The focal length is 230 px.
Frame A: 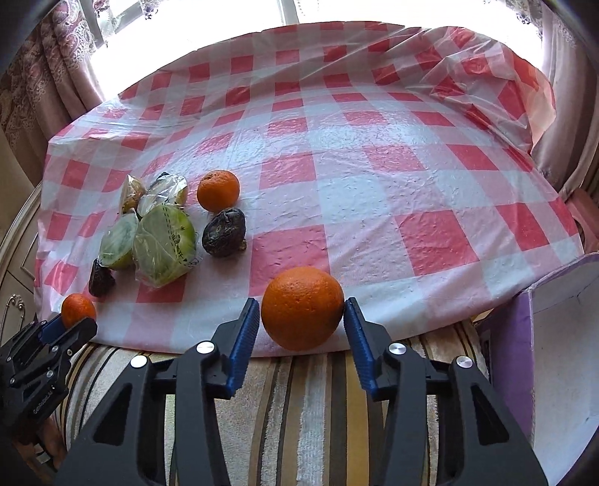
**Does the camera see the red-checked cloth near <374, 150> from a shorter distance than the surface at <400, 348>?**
No

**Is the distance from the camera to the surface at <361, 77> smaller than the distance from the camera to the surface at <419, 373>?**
No

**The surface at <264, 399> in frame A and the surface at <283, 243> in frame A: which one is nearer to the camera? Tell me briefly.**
It looks like the surface at <264, 399> in frame A is nearer.

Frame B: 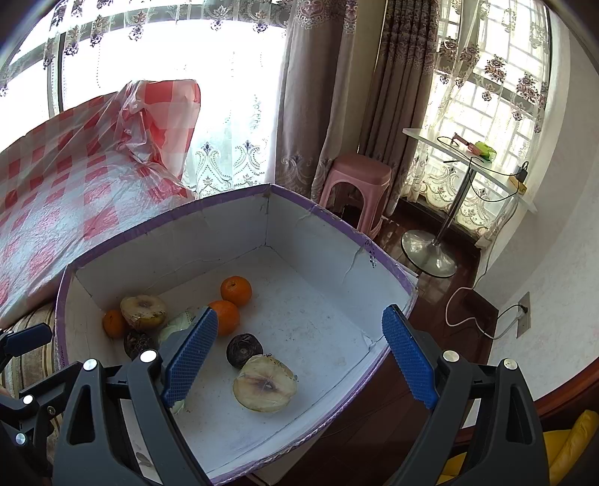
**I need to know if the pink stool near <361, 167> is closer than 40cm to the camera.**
No

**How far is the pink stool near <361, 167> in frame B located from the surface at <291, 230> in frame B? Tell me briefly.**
My estimate is 83.2cm.

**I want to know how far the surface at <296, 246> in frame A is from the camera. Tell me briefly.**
Estimated at 16.8cm.

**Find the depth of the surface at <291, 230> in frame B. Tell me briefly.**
About 32.1cm from the camera.

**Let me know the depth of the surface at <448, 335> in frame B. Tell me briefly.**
About 88.3cm.

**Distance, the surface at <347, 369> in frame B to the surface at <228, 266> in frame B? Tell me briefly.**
roughly 22.2cm

